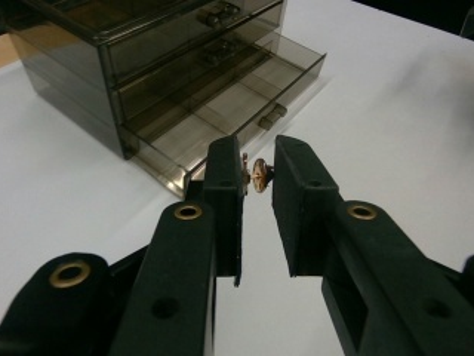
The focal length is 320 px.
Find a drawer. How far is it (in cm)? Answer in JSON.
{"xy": [234, 92], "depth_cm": 33.9}
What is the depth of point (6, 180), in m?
0.253
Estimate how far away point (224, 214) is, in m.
0.082
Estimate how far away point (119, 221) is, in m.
0.238
